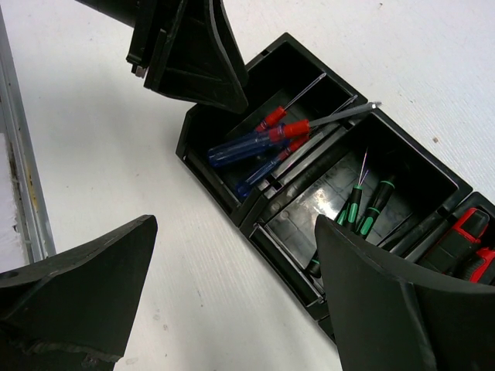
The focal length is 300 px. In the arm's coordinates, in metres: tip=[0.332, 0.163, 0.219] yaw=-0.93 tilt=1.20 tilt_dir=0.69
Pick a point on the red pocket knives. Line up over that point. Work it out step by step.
Red pocket knives: pixel (464, 227)
Where the gripper would land: (263, 256)
Gap right in the image ≈ 0.157 m
Gap up in the image ≈ 0.013 m
Image right, in the arm's axes = (cos(yaw), sin(yaw)) = (cos(-0.93), sin(-0.93)) = (0.598, -0.802)
Image up, in the arm's axes = (-sin(yaw), cos(yaw)) = (0.802, 0.598)
Move = gap right × image right + gap up × image up = 0.157 × (0.598, -0.802) + 0.013 × (0.802, 0.598) = (0.104, -0.118) m
New position = tip + move = (0.332, 0.163) + (0.104, -0.118) = (0.436, 0.045) m
Distance to move = √(0.104² + (-0.118)²) = 0.157 m
Lined up to begin with (within 0.02 m)? 0.157 ≥ 0.02, so no
